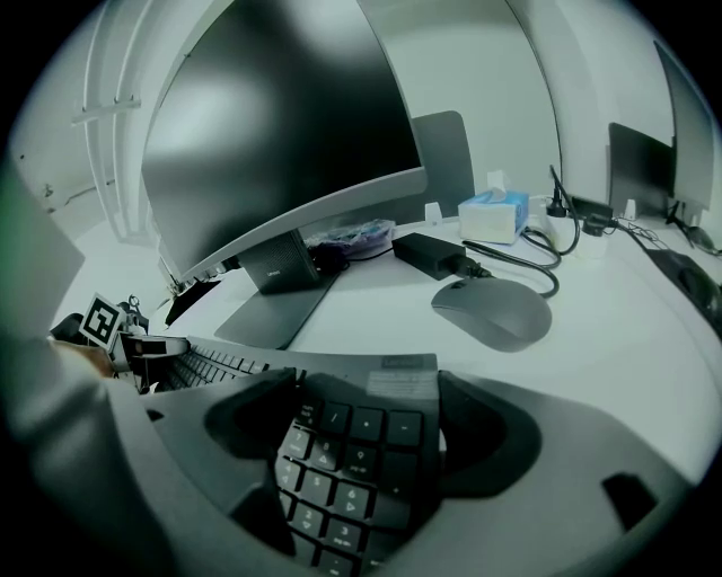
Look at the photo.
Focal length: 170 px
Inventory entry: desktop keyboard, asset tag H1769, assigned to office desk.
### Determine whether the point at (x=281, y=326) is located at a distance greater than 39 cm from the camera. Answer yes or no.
No.

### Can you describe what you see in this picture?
A gripper reaches over a keyboard on a white desk that also holds a monitor, a computer mouse, a black power adapter with cables and a blue and white tissue box.

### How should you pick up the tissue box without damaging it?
Grip its sides gently, without squeezing

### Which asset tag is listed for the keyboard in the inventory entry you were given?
H1769

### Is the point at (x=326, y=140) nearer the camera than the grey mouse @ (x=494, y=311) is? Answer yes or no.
Yes.

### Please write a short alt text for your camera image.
Fisheye view of a gripper over a keyboard on a white office desk with a monitor and mouse.

